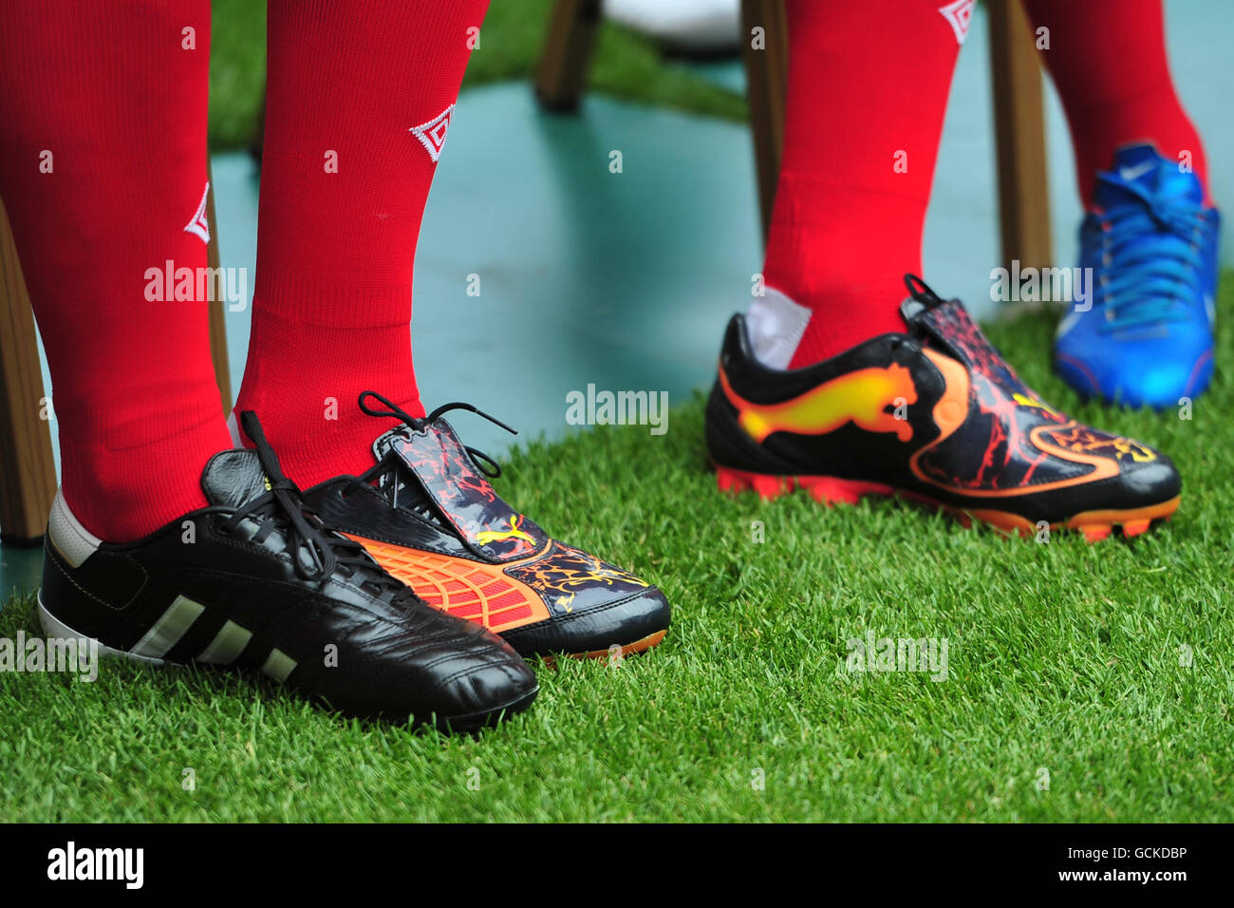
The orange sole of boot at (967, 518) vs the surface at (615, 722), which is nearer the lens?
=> The surface at (615, 722).
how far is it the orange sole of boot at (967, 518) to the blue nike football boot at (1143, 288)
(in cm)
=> 29.7 cm.
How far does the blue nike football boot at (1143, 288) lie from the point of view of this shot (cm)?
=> 135.0 cm.
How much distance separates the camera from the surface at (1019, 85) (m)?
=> 1.502 m.
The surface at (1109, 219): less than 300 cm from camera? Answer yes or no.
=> Yes.
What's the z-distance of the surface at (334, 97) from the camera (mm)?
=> 962 mm.
